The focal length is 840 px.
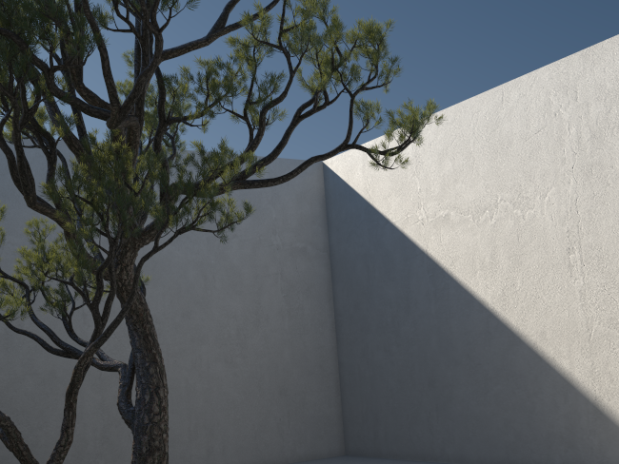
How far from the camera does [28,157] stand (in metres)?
6.47

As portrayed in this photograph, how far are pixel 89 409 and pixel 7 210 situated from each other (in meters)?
1.63

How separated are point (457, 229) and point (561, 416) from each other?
1648mm

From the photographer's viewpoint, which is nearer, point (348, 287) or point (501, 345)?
point (501, 345)

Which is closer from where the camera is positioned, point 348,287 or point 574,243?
point 574,243

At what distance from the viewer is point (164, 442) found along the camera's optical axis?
137 inches

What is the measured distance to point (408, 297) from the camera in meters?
6.97

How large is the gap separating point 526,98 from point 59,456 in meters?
4.16

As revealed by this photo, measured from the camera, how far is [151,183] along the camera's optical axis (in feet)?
13.1

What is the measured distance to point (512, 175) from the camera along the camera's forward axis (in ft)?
20.0

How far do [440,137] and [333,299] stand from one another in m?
1.91

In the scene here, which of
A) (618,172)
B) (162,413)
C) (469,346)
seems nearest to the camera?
(162,413)

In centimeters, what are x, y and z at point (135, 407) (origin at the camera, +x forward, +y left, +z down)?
(355, 75, 75)

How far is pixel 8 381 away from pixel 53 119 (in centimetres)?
315

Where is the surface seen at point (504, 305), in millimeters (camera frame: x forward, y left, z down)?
(6110, -1407, 535)

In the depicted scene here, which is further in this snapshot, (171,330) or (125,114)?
(171,330)

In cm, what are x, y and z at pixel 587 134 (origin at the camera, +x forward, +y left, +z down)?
(560, -179, -62)

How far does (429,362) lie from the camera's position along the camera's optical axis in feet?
22.1

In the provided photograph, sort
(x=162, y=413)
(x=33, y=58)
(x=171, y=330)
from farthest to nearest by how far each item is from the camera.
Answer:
(x=171, y=330), (x=162, y=413), (x=33, y=58)

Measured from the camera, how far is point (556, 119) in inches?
229

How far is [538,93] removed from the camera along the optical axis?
5.95 m

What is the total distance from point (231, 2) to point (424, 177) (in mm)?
3533

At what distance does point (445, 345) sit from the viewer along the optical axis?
259 inches
